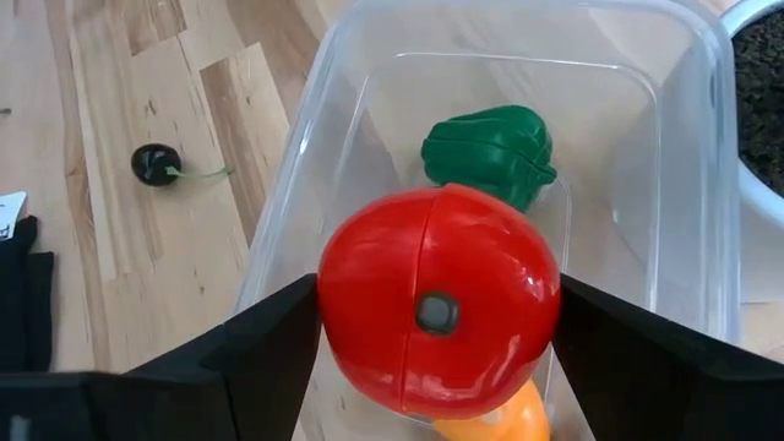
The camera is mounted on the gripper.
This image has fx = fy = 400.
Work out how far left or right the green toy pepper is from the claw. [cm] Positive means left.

-2.5

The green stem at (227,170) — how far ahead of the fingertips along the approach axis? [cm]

12.6

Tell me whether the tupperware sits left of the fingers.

no

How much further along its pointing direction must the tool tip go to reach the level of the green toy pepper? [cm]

6.5

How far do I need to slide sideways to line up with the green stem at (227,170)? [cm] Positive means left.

+11.0

